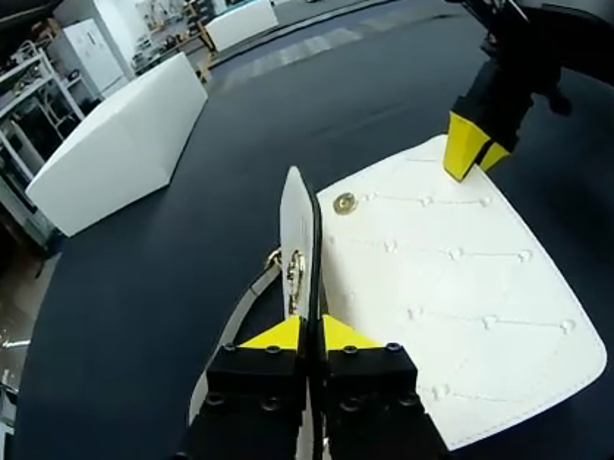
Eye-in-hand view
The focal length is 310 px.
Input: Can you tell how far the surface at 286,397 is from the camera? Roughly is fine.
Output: 8 centimetres
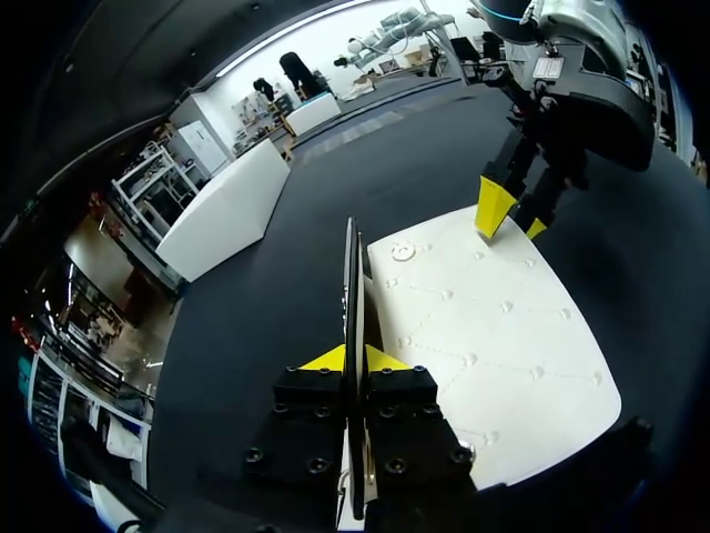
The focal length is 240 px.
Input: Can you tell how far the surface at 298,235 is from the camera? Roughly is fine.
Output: 41 centimetres
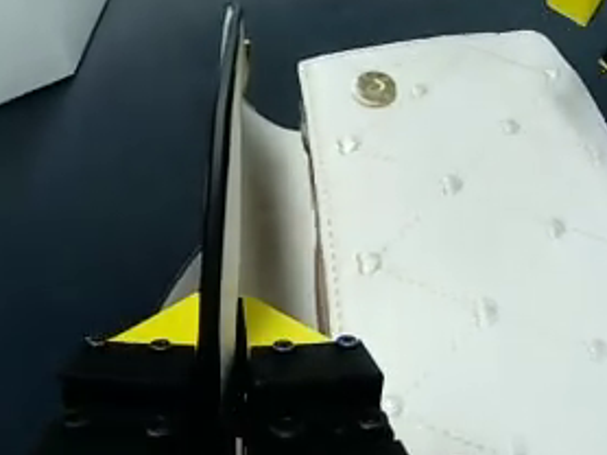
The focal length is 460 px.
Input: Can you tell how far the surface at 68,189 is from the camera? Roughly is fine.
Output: 31 centimetres
